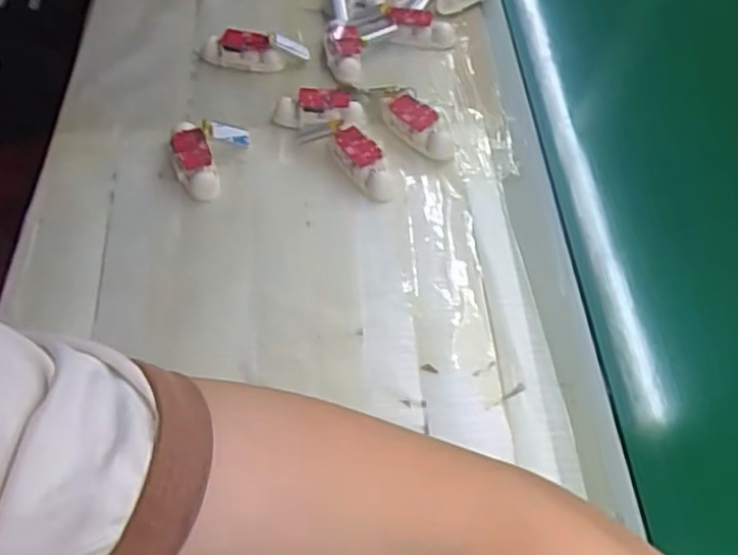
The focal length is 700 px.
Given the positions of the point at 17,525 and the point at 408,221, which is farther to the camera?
the point at 408,221

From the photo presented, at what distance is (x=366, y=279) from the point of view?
422 mm

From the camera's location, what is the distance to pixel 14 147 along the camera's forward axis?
0.92 meters

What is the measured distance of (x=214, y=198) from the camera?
46.4 cm

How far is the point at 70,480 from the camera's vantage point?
17.7 cm

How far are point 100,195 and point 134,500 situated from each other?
32.7cm

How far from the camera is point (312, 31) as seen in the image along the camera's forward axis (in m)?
0.60

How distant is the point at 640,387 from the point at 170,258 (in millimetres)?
289

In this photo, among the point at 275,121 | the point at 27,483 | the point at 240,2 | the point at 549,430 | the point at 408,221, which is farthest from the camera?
the point at 240,2

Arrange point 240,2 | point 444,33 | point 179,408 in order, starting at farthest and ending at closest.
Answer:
point 240,2
point 444,33
point 179,408

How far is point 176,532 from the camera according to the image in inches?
7.36

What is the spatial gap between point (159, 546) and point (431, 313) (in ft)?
0.82

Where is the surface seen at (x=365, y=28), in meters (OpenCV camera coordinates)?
(-0.003, -0.203, 0.572)

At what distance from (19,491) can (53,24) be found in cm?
77.7

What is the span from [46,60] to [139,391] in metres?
0.77

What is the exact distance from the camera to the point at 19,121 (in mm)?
905

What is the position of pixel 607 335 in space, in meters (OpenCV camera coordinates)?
(0.139, 0.034, 0.410)

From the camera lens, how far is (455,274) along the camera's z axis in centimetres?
42.9

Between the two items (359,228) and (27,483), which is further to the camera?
(359,228)

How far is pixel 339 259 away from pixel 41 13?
2.005 feet

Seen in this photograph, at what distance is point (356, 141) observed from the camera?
18.69 inches

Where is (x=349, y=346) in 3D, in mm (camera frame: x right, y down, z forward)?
(-11, 40, 403)

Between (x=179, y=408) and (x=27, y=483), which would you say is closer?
(x=27, y=483)
